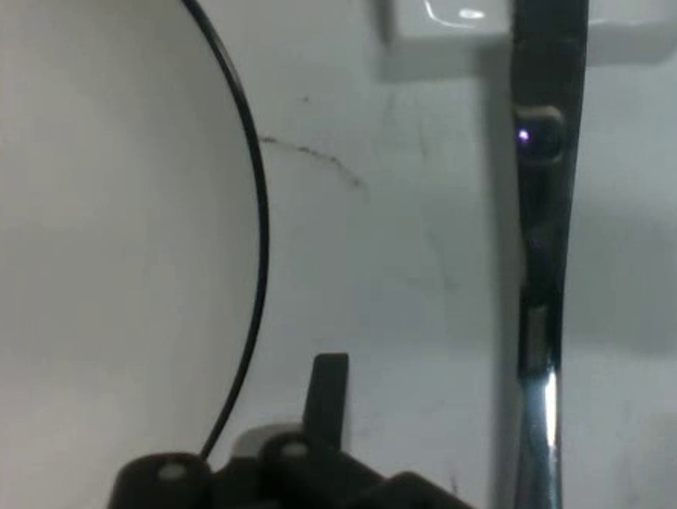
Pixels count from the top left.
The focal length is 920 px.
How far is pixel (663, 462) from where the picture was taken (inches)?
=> 8.7
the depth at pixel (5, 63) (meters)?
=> 0.227
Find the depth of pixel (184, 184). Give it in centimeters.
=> 22.3
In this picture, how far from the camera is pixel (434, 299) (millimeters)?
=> 224
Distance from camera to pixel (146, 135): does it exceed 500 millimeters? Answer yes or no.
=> No
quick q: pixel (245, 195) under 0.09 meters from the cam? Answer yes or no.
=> No
